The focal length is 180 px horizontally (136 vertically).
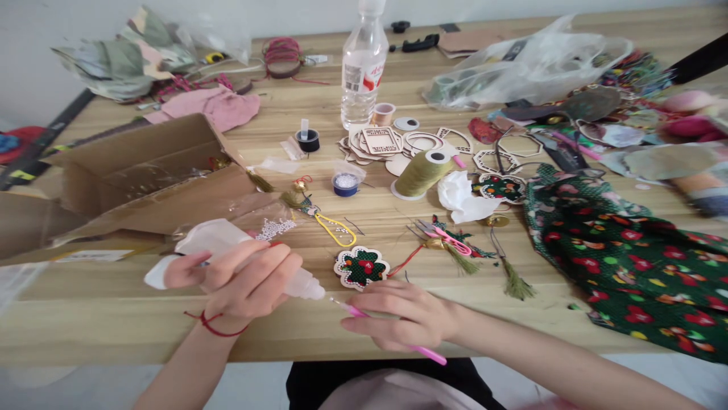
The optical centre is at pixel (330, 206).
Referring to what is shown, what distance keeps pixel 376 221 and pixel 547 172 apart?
0.891 ft

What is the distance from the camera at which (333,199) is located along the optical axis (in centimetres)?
33.0

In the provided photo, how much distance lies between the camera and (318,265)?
0.28 meters

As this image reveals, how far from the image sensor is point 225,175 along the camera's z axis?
0.20 m

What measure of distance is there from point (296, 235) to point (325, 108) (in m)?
0.43

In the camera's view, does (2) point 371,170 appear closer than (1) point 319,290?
No

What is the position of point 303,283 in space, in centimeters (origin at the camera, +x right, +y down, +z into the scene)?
(-2.3, 8.6, 14.9)

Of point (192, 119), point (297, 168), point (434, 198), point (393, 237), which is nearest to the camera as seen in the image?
point (192, 119)

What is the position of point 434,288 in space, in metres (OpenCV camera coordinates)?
(0.147, 0.155, 0.253)

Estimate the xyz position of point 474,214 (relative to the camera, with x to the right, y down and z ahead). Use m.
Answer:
(0.228, 0.018, 0.281)

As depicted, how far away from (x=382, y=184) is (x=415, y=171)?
0.301 feet

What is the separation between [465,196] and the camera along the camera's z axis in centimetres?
30.2

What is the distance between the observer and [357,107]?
353 mm

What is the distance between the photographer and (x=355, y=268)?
269 mm

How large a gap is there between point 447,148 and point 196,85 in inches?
26.45

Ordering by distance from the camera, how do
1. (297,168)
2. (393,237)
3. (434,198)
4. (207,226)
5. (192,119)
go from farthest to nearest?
(297,168) > (434,198) > (393,237) > (192,119) > (207,226)

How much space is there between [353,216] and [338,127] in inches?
11.51

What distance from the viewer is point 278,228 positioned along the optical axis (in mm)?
307

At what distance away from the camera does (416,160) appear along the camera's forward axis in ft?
0.78

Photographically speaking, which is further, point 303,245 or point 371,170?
point 371,170

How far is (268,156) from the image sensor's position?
1.266 feet

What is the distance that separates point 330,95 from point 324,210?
42.9 centimetres
